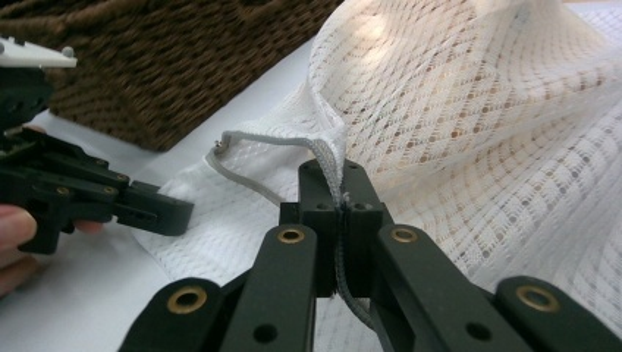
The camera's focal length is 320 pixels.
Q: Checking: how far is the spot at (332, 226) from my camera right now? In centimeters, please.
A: The spot at (332, 226) sits about 8.3 cm away.
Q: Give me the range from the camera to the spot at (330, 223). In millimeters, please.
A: It's roughly 83 mm from the lens.
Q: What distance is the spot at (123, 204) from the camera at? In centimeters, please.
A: Its depth is about 19.0 cm.
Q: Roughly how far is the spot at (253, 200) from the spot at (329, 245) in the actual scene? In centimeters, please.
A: Estimated: 13.4 cm.
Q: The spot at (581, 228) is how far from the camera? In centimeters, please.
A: Roughly 13.7 cm from the viewpoint.
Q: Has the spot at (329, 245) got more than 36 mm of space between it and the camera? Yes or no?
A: Yes.
